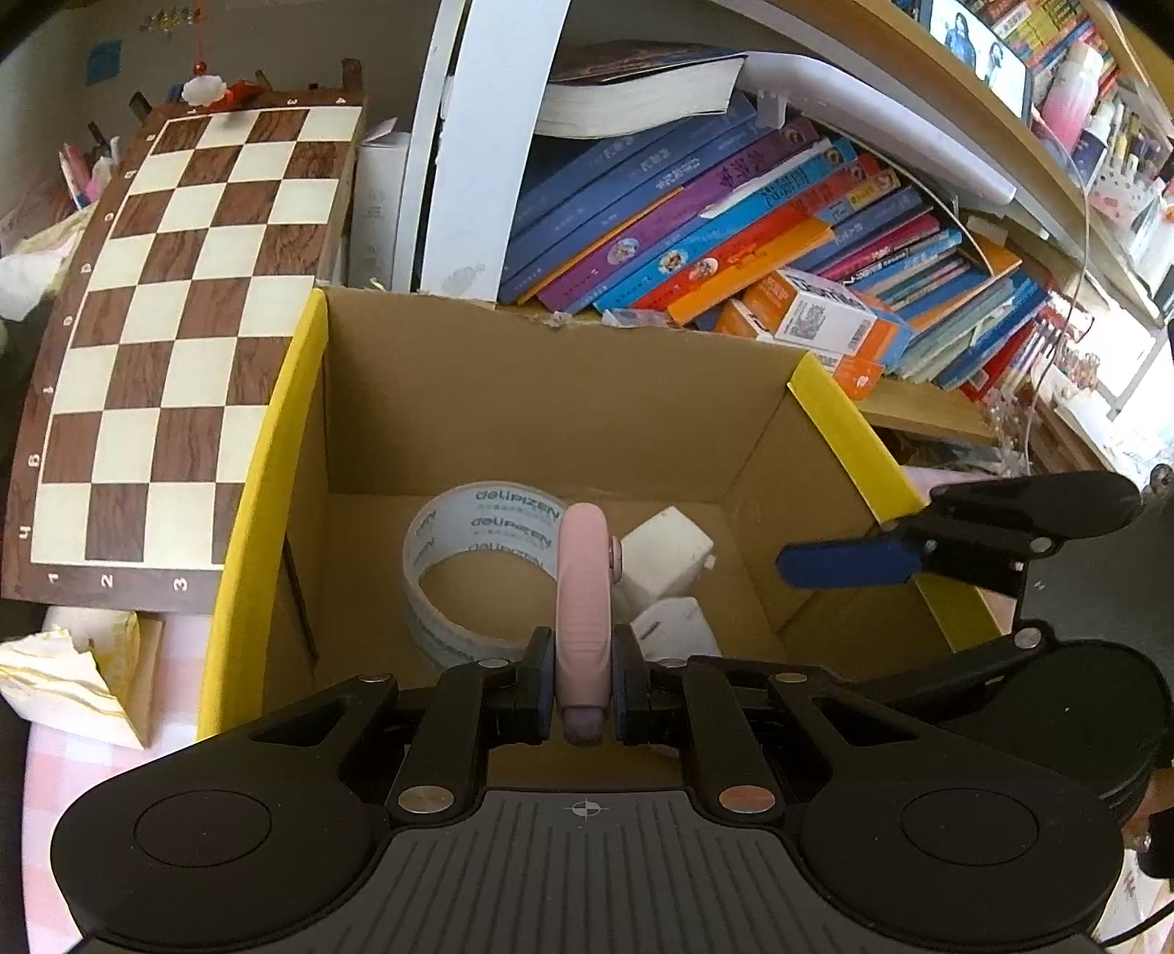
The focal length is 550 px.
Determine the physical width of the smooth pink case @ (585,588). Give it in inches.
0.6 inches.
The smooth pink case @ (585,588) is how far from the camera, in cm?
15.1 centimeters.
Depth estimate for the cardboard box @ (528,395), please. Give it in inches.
9.5 inches.
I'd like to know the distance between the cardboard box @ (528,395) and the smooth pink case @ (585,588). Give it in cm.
11.9 centimeters.
